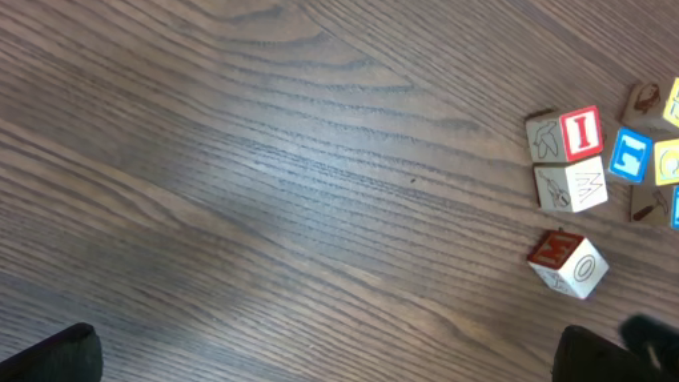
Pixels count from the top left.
distance camera to point x=394, y=129 (m): 0.272
distance camera to point x=336, y=96 (m): 0.259
distance camera to point x=418, y=88 (m): 0.276
distance camera to point x=317, y=149 (m): 0.257
distance camera to point x=398, y=353 (m): 0.281
distance camera to point x=300, y=250 (m): 0.257
point x=246, y=12 z-depth (m): 0.240
